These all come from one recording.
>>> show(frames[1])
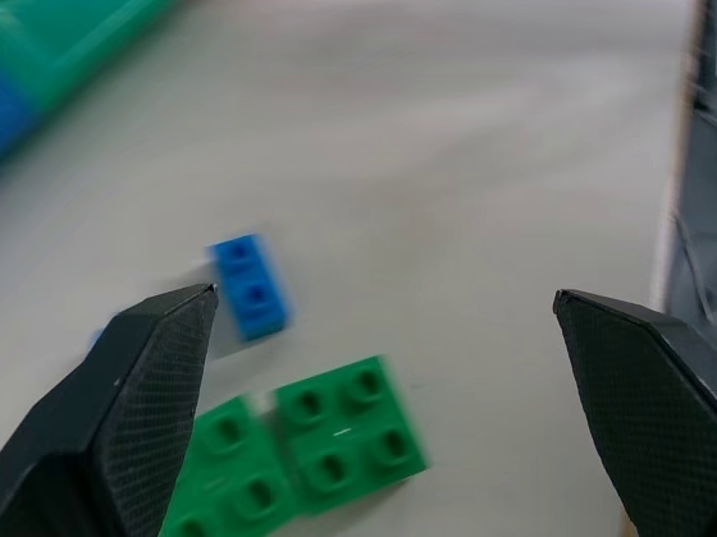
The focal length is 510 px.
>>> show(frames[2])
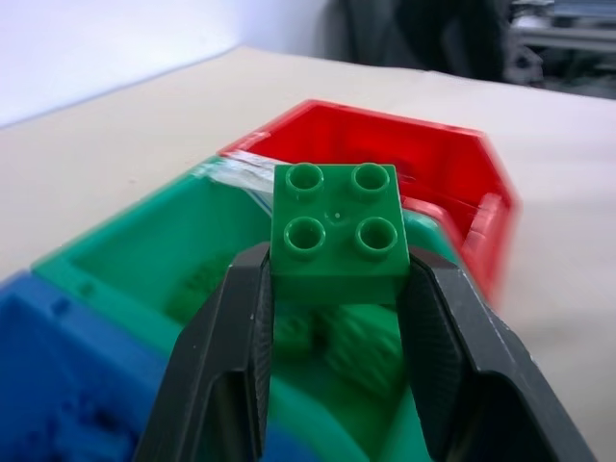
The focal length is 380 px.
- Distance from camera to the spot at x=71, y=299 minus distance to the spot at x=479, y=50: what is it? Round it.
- Roughly -70 cm.
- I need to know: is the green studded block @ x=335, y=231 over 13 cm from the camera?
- Nope.
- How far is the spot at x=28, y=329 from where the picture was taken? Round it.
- The spot at x=28, y=329 sits about 15 cm away.
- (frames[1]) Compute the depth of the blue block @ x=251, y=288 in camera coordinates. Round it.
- Depth: 15 cm.
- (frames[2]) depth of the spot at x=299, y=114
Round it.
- 30 cm from the camera.
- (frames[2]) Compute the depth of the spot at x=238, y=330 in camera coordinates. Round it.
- Roughly 6 cm from the viewpoint.
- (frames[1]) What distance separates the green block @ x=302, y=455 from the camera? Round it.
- Its depth is about 13 cm.
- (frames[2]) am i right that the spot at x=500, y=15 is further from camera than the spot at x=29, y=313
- Yep.
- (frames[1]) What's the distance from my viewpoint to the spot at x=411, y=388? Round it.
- It's roughly 14 cm from the lens.
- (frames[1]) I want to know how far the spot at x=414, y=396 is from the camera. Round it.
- About 14 cm.
